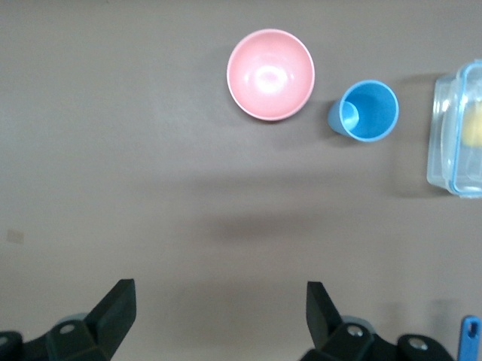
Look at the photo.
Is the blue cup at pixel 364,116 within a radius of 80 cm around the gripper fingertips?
Yes.
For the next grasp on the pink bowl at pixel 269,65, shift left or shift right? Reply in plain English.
In the photo, the pink bowl at pixel 269,65 is found to the right of the gripper.
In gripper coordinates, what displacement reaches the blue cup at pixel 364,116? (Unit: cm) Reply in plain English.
The fingertips will meet the blue cup at pixel 364,116 after a gripper-frame move of 21.7 cm right, 13.1 cm up and 33.7 cm forward.
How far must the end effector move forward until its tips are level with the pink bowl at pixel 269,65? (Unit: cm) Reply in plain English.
Depth-wise, along the approach, the pink bowl at pixel 269,65 lies in front of the fingers by 34.9 cm.
